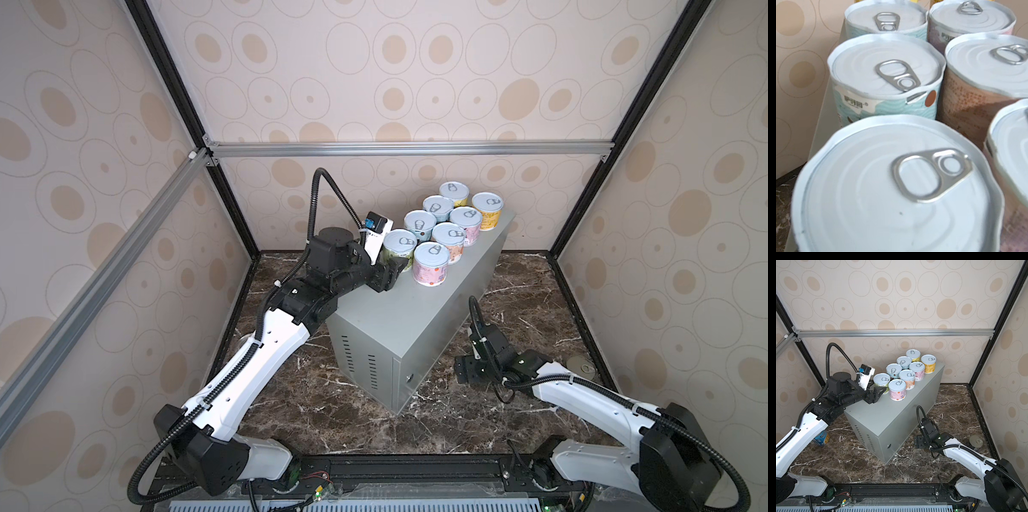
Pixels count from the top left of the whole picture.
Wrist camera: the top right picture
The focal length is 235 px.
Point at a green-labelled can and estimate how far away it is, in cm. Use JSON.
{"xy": [898, 216], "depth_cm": 7.8}
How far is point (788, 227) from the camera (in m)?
0.49
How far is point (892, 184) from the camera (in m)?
0.09
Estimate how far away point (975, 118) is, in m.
0.15
